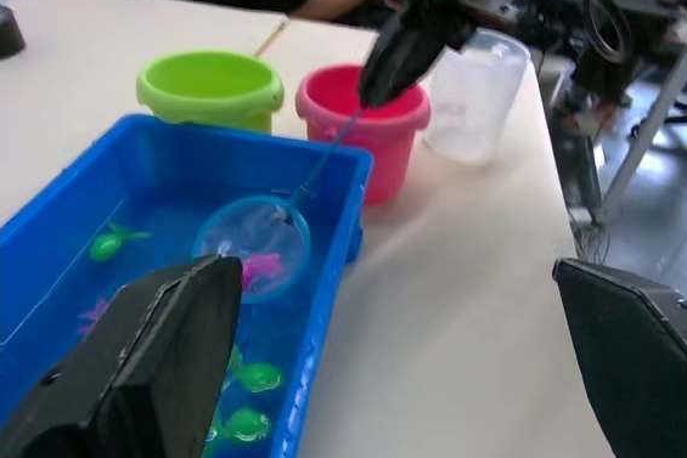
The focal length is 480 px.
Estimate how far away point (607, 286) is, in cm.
8.3
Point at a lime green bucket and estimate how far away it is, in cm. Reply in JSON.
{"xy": [170, 92], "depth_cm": 37.7}
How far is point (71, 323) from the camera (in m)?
0.279
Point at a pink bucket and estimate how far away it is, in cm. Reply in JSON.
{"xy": [327, 96], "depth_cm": 41.9}
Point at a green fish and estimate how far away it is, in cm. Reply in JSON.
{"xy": [105, 246], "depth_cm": 31.7}
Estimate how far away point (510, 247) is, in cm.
40.3
